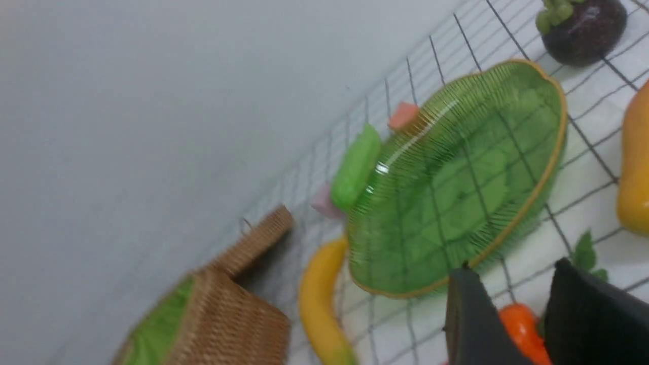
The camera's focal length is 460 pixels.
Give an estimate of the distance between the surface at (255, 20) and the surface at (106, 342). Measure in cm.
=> 88.9 cm
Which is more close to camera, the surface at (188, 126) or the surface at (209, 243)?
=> the surface at (188, 126)
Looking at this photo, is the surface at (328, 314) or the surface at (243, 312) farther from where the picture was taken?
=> the surface at (243, 312)
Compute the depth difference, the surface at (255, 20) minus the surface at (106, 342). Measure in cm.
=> -41.3 cm
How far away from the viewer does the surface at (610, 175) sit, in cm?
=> 31.2 cm
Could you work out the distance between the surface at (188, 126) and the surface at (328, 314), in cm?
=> 54.0 cm
